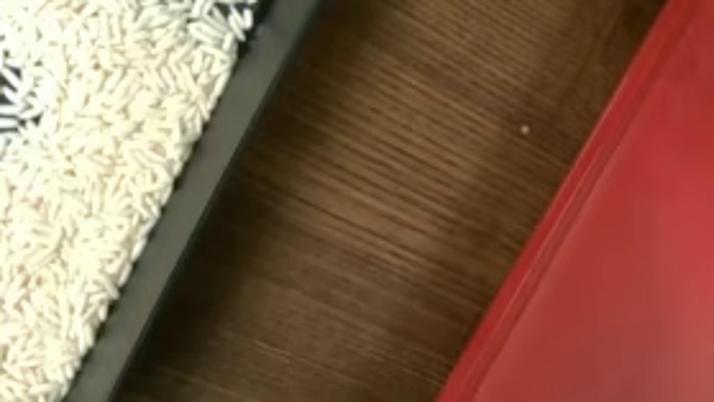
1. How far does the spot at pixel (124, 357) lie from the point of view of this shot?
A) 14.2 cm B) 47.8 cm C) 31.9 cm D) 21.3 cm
D
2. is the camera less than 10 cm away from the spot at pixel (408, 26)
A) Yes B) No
B
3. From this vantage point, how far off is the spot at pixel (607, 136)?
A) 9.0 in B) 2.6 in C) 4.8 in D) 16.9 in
A
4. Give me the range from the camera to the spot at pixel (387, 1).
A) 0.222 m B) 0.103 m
A
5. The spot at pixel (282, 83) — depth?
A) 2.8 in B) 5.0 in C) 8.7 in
C
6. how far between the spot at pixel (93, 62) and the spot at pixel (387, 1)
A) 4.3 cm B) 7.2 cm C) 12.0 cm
B
